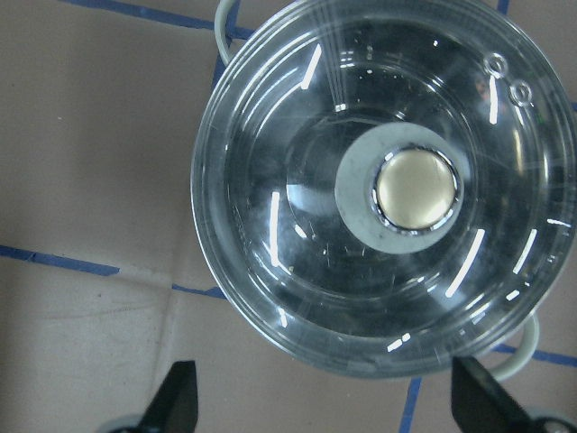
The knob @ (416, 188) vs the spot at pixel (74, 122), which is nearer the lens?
I'd say the knob @ (416, 188).

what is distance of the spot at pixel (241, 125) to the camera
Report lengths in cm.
27.1 centimetres.

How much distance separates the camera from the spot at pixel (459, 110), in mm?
Its depth is about 303 millimetres.

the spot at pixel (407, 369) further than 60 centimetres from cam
No.

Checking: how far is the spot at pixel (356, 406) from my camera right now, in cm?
The camera is 40.8 centimetres from the spot at pixel (356, 406).

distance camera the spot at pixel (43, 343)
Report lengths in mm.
Its depth is about 396 millimetres.

